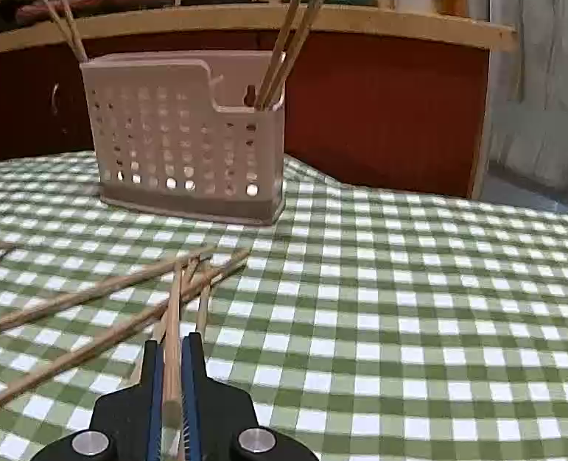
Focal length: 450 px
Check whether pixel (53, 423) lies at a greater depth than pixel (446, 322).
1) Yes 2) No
2
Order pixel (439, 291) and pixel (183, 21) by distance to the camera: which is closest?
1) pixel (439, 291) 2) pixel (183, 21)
1
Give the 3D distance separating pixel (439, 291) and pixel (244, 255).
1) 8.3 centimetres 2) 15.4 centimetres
2
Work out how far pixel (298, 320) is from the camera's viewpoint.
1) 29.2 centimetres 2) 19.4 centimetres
1
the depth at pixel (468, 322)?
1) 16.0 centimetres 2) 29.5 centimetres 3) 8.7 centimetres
2
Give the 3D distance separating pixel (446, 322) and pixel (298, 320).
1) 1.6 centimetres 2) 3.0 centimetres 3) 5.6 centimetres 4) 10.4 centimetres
4
